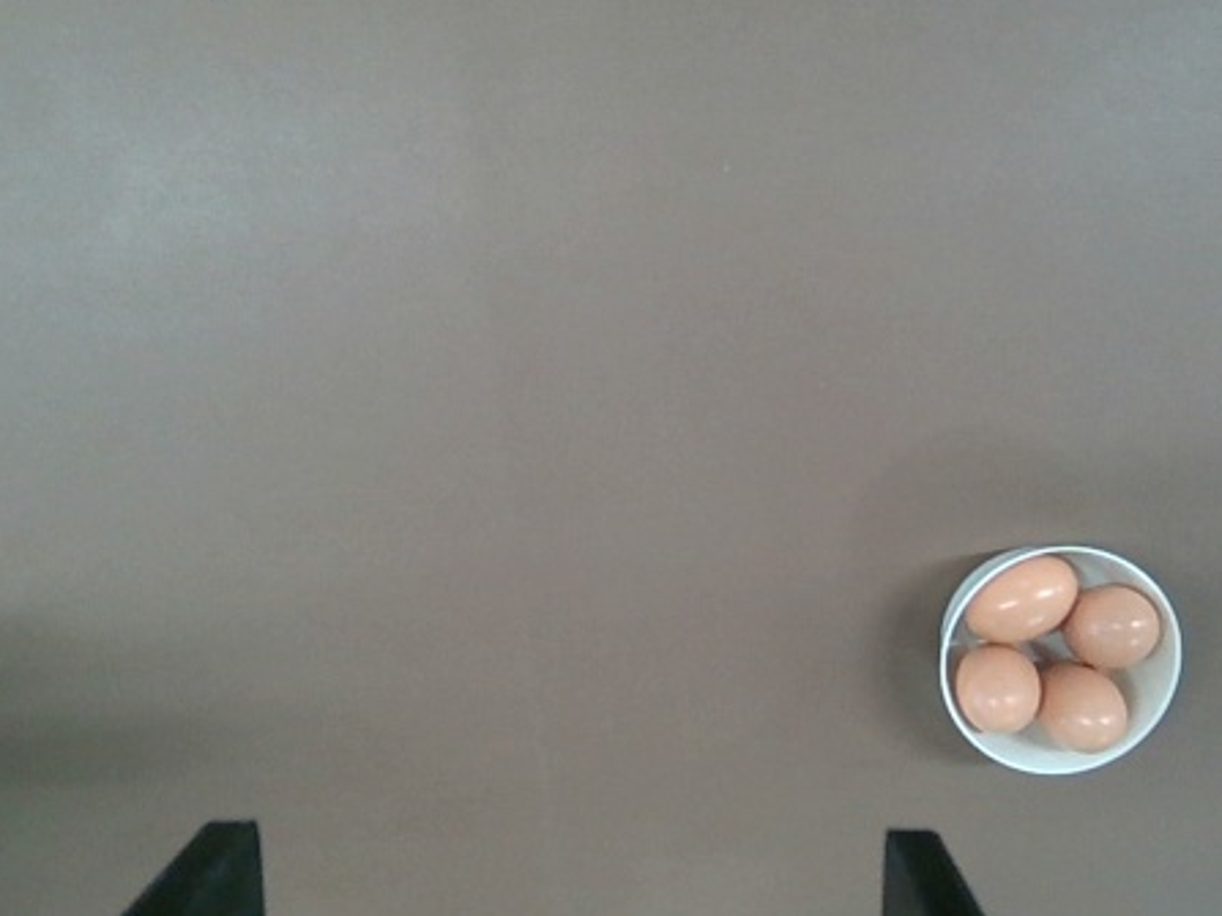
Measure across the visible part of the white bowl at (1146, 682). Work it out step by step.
Real size ≈ 11.6 cm
Edge pixels: (941, 660), (1179, 660)
Size in pixels = 1179 − 941 = 238 px
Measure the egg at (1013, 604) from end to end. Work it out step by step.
Real size ≈ 5.8 cm
Edge pixels: (966, 625), (1074, 579)
Size in pixels = √((1074 − 966)² + (625 − 579)²) = 117 px
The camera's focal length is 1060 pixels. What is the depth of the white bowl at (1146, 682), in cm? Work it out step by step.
Depth = focal length × real size / size in pixels = 1060 × 11.6 / 238 = 51.7 cm
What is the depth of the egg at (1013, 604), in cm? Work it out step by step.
Depth = focal length × real size / size in pixels = 1060 × 5.8 / 117 = 52.5 cm
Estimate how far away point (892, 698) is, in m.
0.574
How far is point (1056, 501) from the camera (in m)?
0.552
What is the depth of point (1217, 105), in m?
0.514
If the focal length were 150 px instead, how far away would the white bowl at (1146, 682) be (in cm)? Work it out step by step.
Depth = focal length × real size / size in pixels = 150 × 11.6 / 238 = 7.3 cm
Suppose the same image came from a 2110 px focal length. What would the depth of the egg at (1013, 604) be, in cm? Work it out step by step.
Depth = focal length × real size / size in pixels = 2110 × 5.8 / 117 = 104.6 cm
